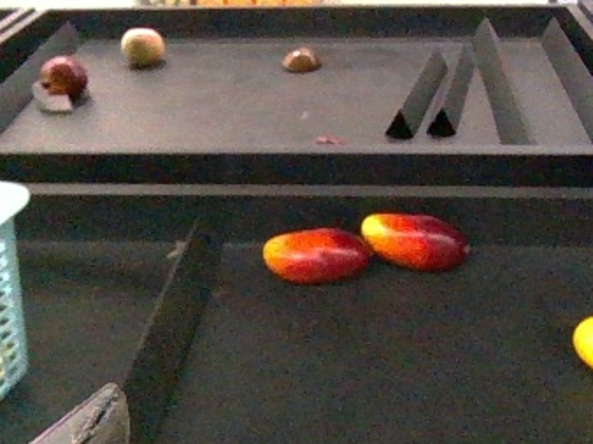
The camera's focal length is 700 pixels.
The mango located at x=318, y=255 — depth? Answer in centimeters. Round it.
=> The mango located at x=318, y=255 is at a depth of 79 centimeters.
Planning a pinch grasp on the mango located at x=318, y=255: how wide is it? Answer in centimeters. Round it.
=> The breadth of the mango located at x=318, y=255 is about 6 centimeters.
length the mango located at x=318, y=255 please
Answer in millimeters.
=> Along its longest axis, the mango located at x=318, y=255 measures 123 millimeters.
